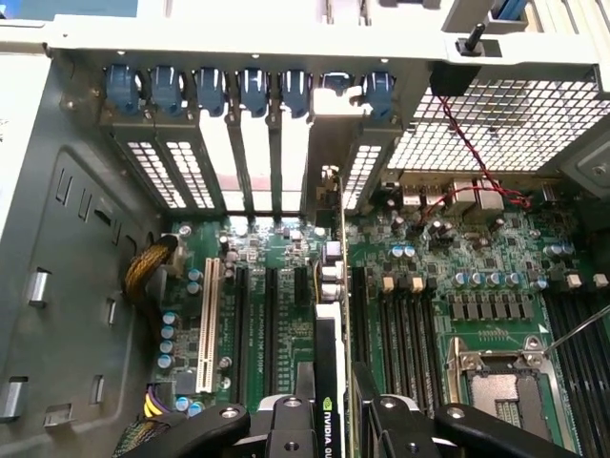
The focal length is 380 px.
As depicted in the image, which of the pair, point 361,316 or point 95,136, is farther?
point 361,316

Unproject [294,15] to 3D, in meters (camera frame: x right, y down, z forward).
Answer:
(-0.011, -0.231, 0.396)

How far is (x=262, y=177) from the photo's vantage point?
23.7cm

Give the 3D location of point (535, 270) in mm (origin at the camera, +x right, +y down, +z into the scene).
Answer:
(175, 28, 282)

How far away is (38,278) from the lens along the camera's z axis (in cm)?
14.0

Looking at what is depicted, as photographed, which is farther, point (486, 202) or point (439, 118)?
point (486, 202)

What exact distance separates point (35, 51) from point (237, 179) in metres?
0.118

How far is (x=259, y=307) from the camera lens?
0.857 ft

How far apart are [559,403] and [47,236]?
312 mm

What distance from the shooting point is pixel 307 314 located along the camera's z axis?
0.262 meters

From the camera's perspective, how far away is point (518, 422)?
0.799ft

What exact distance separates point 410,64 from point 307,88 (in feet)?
0.158

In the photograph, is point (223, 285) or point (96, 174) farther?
point (223, 285)

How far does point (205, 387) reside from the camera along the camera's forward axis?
22.9 centimetres

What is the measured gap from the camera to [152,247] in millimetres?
205

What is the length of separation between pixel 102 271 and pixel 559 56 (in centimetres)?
23.3

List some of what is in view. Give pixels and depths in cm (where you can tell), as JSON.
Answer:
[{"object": "gpu", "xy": [330, 383]}, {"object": "empty processor socket", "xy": [501, 377], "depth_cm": 25.2}]

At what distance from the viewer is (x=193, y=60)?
0.166 metres
